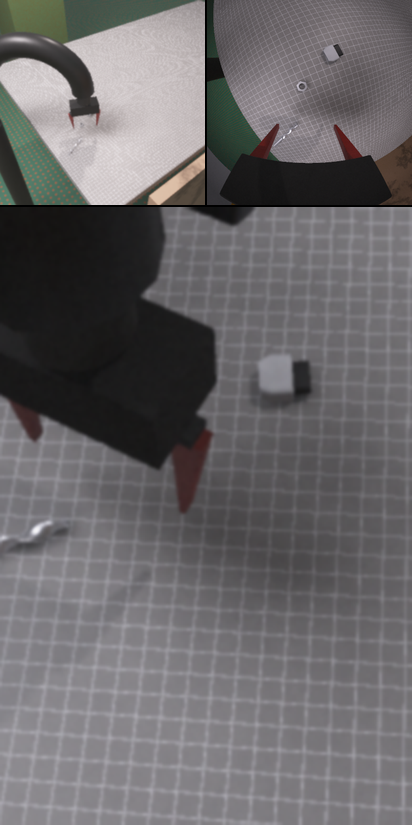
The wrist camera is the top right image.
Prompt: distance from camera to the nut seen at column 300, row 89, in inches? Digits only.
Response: 6.0

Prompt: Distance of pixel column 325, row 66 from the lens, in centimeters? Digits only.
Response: 14.8

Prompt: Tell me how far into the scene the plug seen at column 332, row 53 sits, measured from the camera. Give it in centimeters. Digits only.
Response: 12.9

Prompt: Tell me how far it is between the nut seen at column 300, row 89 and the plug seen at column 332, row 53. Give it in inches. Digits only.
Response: 3.1

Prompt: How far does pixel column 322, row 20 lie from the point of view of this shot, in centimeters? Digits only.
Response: 11.7

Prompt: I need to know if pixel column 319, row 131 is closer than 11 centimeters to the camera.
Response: No

